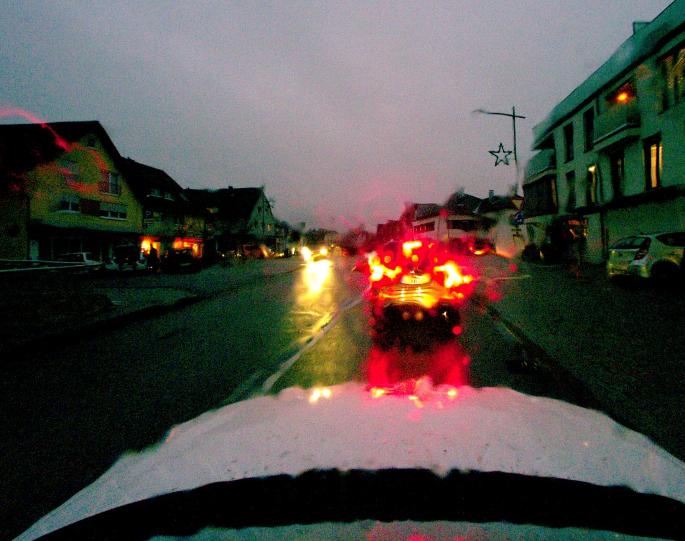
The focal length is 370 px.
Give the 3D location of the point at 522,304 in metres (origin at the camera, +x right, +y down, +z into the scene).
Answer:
(4.33, 0.80, 8.50)

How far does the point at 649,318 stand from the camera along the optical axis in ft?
19.5

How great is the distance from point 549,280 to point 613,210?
943 centimetres

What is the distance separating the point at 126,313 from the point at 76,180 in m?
30.7

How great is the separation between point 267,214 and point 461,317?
67.3m

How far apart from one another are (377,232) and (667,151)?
14.5 m

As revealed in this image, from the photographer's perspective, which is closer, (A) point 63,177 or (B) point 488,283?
(B) point 488,283

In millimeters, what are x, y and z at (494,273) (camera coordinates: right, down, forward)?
(6869, 167, 16087)

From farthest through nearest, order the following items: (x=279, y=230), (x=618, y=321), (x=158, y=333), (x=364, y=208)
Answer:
(x=279, y=230), (x=364, y=208), (x=158, y=333), (x=618, y=321)

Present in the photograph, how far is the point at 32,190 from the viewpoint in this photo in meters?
29.3

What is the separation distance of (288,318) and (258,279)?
29.5 ft

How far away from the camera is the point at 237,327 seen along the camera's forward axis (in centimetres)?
744

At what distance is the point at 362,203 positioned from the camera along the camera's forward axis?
22.1 meters

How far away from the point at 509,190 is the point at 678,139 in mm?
7366

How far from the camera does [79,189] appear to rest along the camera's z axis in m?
33.2

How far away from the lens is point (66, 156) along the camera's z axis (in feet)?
104

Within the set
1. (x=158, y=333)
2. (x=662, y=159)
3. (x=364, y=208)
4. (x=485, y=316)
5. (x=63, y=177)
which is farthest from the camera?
(x=63, y=177)

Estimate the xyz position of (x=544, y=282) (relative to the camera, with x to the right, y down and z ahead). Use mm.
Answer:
(6927, 409, 12038)

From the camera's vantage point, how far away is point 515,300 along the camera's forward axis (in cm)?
914

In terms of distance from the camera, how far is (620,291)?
8828 mm

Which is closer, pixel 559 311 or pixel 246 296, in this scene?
pixel 559 311

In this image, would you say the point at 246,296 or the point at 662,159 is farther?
the point at 662,159

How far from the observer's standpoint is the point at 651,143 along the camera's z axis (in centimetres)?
1469
